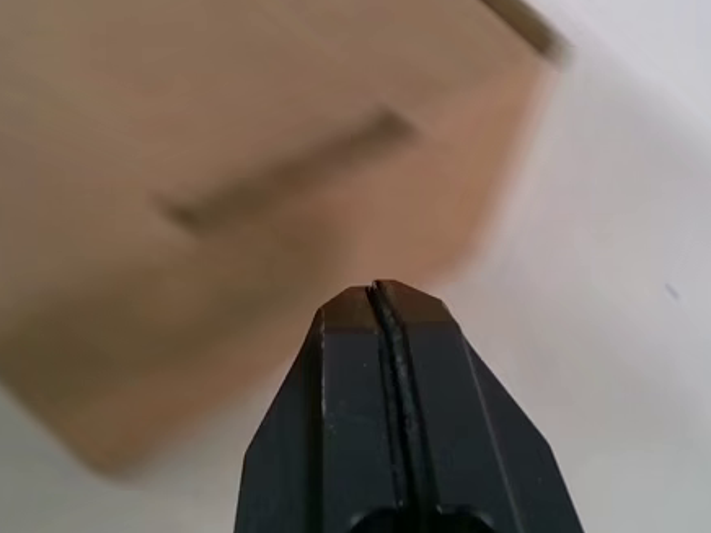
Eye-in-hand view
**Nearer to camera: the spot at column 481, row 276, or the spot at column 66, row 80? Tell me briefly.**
the spot at column 66, row 80

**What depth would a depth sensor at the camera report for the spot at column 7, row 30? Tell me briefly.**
The depth is 9.8 centimeters.

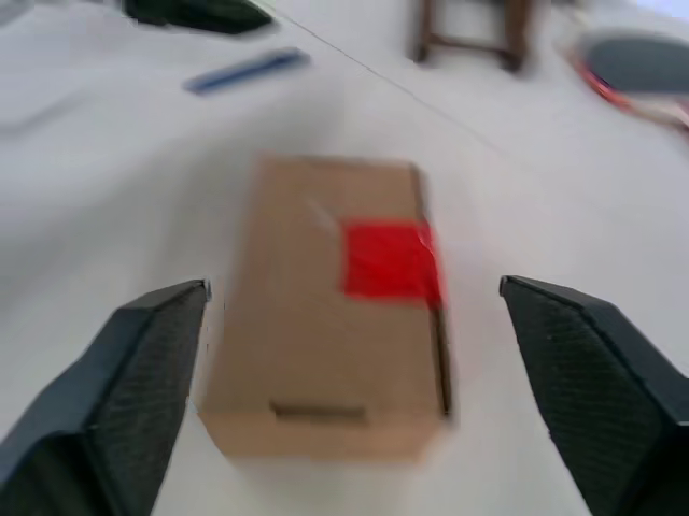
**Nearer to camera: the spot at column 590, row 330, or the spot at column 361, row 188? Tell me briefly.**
the spot at column 590, row 330

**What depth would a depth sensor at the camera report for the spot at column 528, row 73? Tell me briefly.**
The depth is 42.0 centimeters.

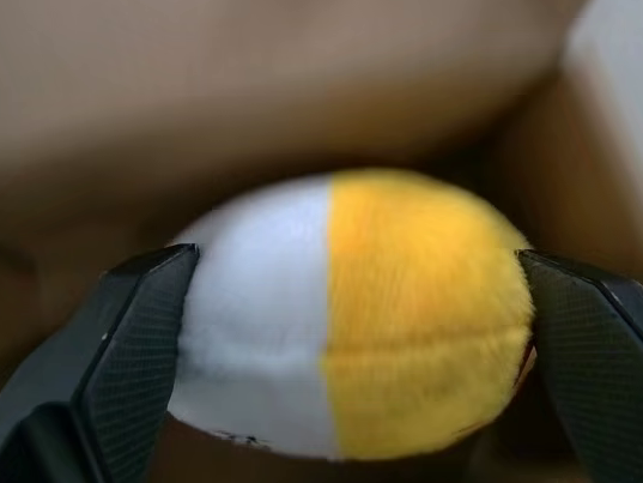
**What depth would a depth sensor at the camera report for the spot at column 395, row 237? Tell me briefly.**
The depth is 8.9 centimeters.

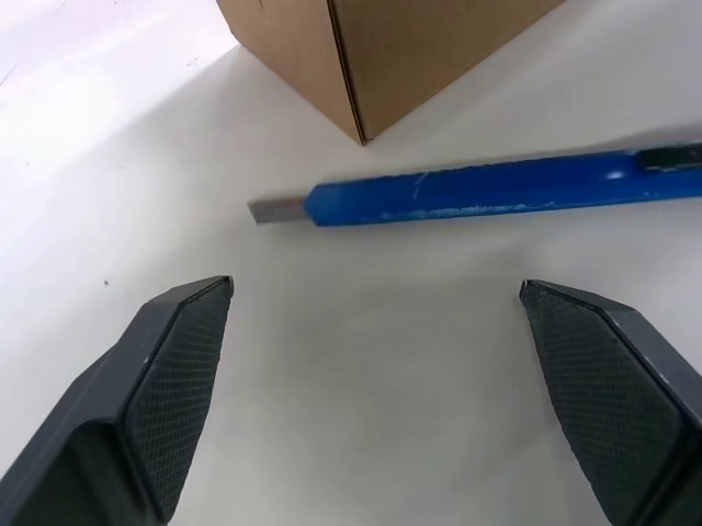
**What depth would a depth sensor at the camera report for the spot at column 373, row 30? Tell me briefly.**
The depth is 10.1 centimeters.

